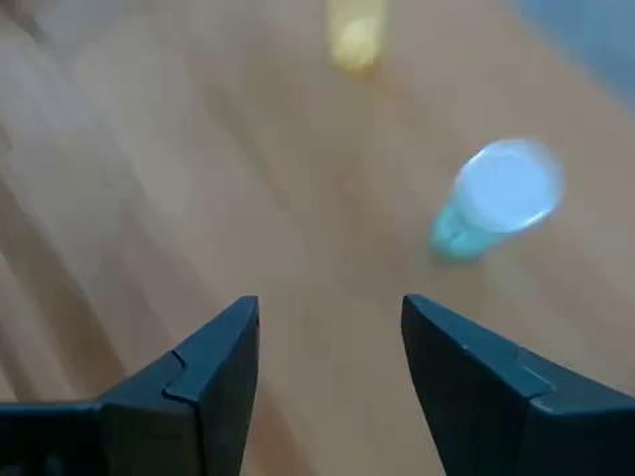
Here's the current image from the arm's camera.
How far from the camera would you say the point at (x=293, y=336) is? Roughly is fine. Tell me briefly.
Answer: The depth at the point at (x=293, y=336) is 0.18 meters.
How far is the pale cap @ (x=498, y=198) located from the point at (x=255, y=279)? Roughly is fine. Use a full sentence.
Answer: The pale cap @ (x=498, y=198) and the point at (x=255, y=279) are 0.11 meters apart.
